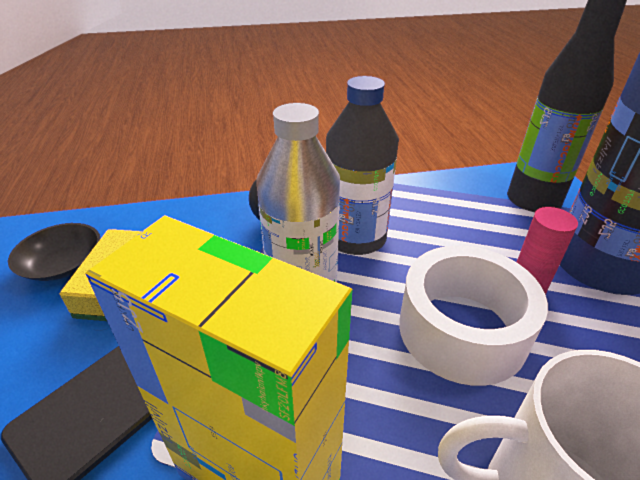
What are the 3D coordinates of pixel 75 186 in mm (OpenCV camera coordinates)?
(-1164, -255, 2125)

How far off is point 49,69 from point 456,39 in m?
3.348

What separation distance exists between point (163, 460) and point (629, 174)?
0.391 metres

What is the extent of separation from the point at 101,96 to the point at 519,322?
3.262m

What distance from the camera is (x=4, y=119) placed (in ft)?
8.851

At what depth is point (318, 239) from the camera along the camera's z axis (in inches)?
12.96

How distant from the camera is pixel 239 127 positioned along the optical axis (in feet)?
8.569

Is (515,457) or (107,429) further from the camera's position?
(107,429)

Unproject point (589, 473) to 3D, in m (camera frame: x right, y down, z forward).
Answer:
(0.166, 0.144, 0.276)

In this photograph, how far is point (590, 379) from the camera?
0.800 ft

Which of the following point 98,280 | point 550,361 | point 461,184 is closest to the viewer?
point 98,280

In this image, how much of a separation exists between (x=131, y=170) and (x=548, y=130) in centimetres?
216.0

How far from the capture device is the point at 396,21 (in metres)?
4.440

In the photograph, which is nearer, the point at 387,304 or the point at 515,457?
the point at 515,457

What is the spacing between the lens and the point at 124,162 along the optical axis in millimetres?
2300

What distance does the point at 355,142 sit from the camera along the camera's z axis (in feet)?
1.206

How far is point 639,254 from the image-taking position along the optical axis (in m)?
0.367
